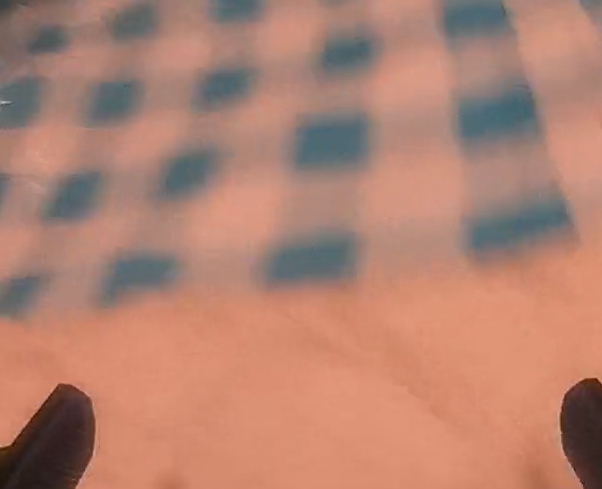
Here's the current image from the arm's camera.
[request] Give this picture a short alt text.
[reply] Blurry checked cloth between gripper fingertips
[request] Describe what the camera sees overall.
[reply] A piece of cloth with a blue checked pattern lies across the upper part of the view, on a plain surface with a warm orange-pink tint. Two dark gripper fingertips show at the lower left and lower right. The picture is rather blurry.
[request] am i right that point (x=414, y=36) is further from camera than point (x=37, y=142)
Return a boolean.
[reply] False
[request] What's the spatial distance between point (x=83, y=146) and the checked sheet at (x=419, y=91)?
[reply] 29.9 centimetres.
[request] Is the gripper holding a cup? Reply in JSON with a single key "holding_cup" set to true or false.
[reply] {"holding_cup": false}
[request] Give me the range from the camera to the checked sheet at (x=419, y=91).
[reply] 38.1 centimetres.
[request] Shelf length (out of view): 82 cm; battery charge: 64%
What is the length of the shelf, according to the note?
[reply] The shelf is 82 cm long.
